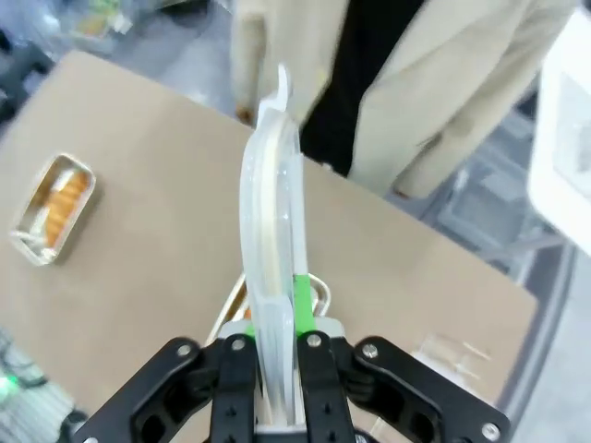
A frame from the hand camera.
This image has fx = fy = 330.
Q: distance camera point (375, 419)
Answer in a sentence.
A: The camera is separated from point (375, 419) by 19.2 inches.
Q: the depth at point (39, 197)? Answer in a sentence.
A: From where the picture was taken, point (39, 197) is about 20.1 inches away.
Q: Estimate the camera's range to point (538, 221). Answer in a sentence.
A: The range from the camera to point (538, 221) is 54.9 inches.
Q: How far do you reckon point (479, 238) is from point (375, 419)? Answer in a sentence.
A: The vector from point (479, 238) to point (375, 419) has a length of 49.9 inches.
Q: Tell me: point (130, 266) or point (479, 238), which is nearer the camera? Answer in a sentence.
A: Between point (130, 266) and point (479, 238), the lens is nearest to point (130, 266).
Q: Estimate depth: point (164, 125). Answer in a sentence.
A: Relative to the camera, point (164, 125) sits at a depth of 22.6 inches.
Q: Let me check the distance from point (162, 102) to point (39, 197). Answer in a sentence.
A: The vector from point (162, 102) to point (39, 197) has a length of 12.1 inches.
